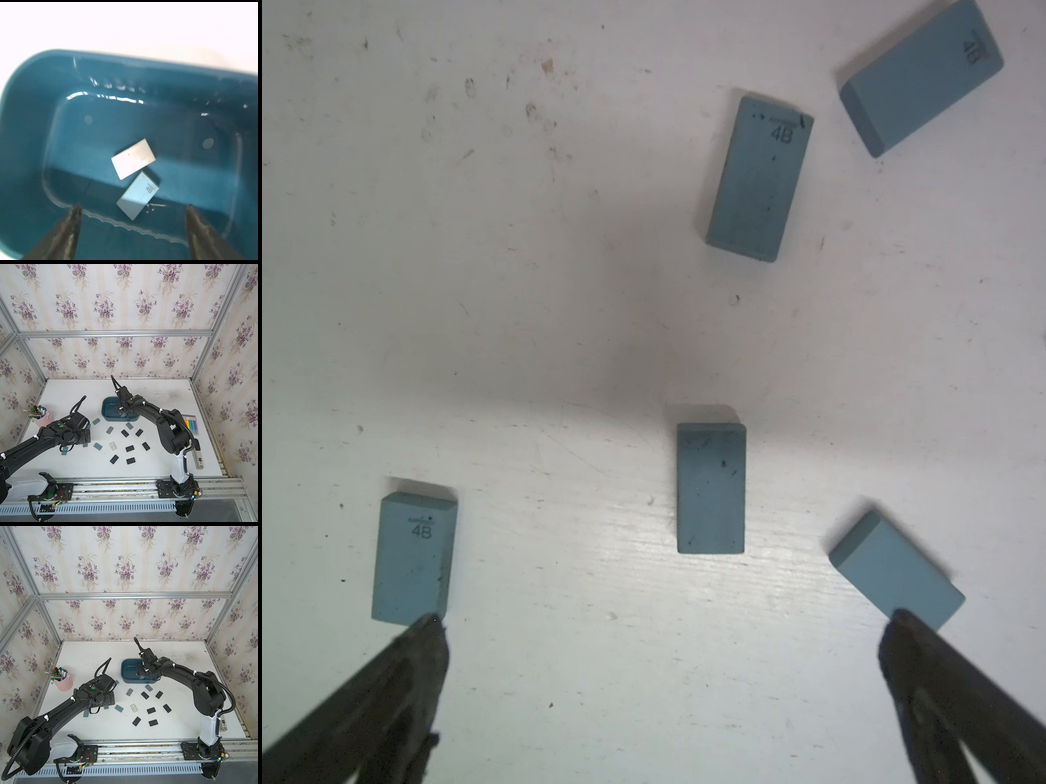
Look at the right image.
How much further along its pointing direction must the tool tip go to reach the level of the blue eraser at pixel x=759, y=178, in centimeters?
Counting only the direction the gripper points, the blue eraser at pixel x=759, y=178 is ahead of the jaw tips by 9.5 centimeters.
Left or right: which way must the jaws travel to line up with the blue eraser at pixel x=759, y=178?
The lateral correction needed for the blue eraser at pixel x=759, y=178 is to the right.
